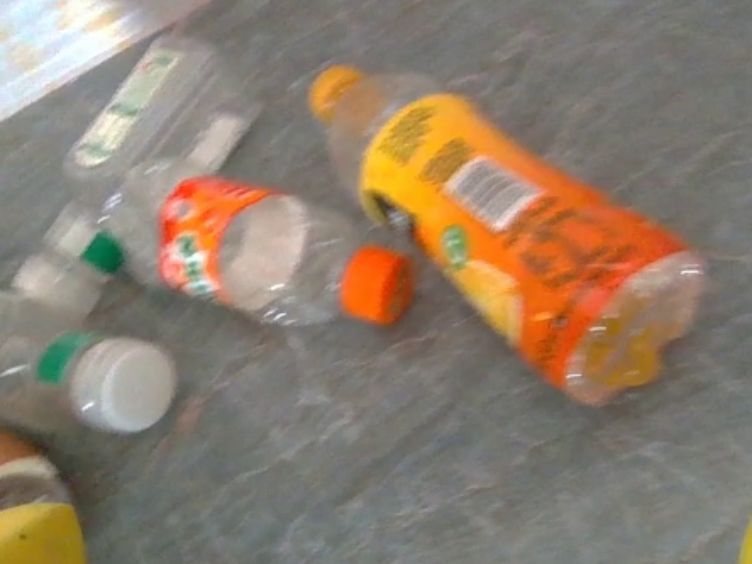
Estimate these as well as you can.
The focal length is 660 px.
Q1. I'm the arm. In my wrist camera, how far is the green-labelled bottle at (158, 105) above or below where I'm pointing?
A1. 0.2 inches up

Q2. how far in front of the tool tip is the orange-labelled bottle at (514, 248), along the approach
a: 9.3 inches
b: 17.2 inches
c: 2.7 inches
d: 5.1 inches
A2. d

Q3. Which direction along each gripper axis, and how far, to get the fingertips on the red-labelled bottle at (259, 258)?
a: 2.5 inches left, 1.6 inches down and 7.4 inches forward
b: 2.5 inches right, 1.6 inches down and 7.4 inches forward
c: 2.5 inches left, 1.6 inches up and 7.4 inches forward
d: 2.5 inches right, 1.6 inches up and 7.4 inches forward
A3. a

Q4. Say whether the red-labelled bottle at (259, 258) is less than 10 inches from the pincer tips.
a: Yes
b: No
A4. a

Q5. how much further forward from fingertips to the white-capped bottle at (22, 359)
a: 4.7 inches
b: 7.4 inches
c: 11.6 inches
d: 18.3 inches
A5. b

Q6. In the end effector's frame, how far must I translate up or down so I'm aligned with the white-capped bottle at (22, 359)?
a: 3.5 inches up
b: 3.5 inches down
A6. b

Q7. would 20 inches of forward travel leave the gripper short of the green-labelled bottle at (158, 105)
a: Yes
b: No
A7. b

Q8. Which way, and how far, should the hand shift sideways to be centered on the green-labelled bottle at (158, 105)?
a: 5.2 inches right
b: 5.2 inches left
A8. b

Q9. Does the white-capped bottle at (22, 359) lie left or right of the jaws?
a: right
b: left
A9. b

